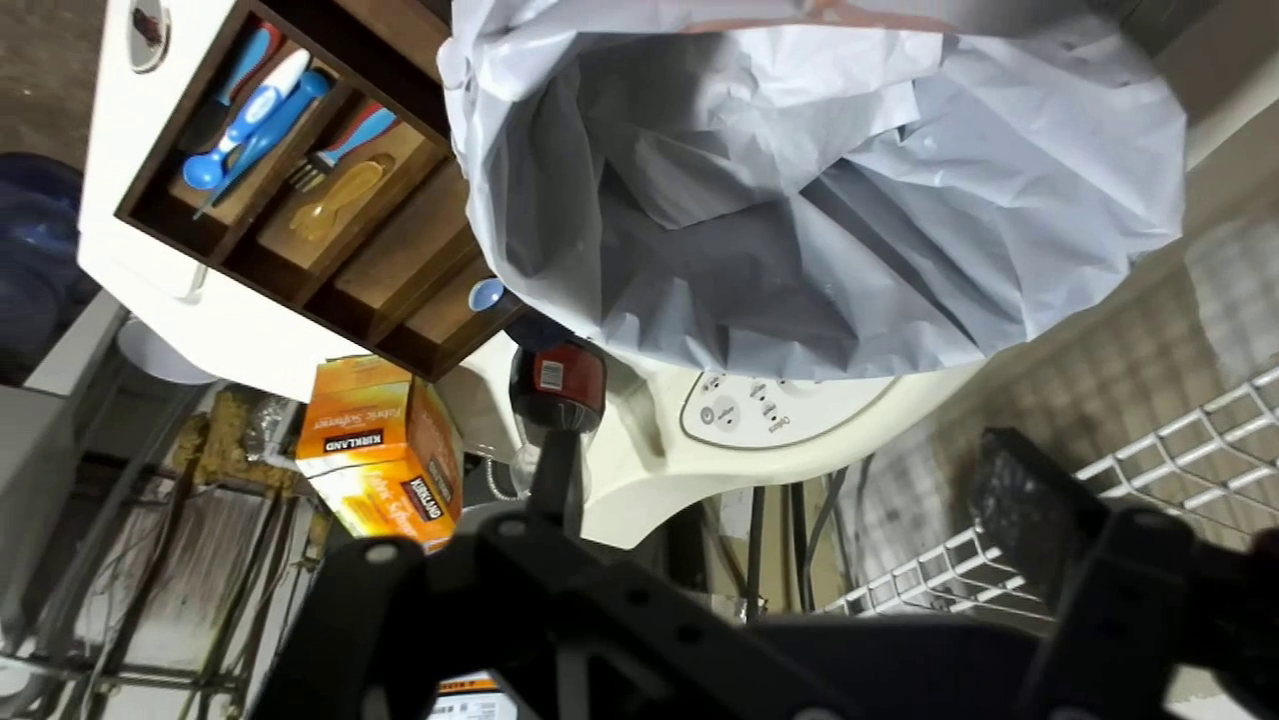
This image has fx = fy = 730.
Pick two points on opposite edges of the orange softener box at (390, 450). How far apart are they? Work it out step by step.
Real size ≈ 17.7 cm
Opposite edges: (302, 433), (462, 465)
Size in the image = √((462 − 302)² + (465 − 433)²) = 163 px
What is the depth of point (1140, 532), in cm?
11.3
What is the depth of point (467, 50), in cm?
27.2
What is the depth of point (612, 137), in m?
0.412
